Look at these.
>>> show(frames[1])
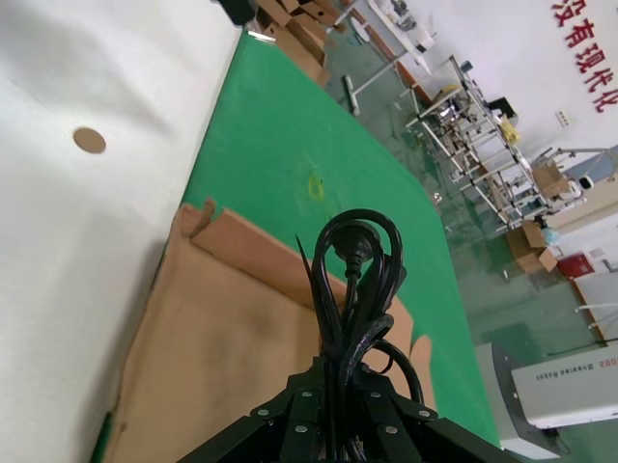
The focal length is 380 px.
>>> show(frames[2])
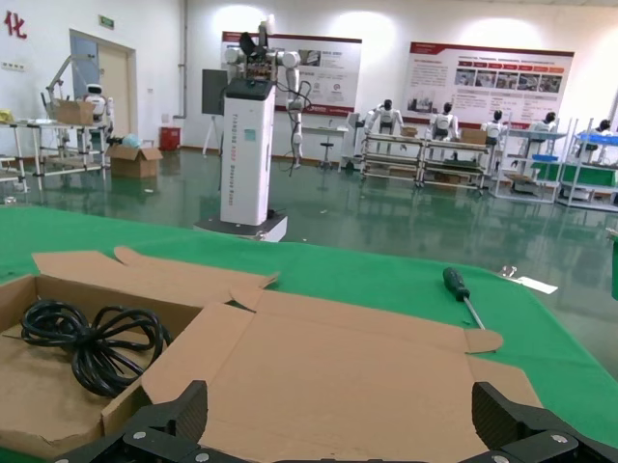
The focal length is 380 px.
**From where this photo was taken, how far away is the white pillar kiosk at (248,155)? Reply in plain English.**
That's 2.49 m.

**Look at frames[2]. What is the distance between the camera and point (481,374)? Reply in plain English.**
I'd estimate 0.36 m.

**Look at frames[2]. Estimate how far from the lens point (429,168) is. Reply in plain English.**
6.00 m or so.

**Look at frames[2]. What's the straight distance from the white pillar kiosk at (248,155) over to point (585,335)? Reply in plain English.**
Just about 2.34 m.

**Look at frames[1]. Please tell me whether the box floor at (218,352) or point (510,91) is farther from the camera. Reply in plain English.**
point (510,91)

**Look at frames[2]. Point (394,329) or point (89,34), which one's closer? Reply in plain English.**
It looks like point (394,329) is nearer.

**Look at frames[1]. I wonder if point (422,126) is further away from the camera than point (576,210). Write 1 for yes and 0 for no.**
0

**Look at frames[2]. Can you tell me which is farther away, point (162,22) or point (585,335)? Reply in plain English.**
The more distant is point (162,22).

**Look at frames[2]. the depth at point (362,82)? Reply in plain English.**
I'd say 6.38 m.

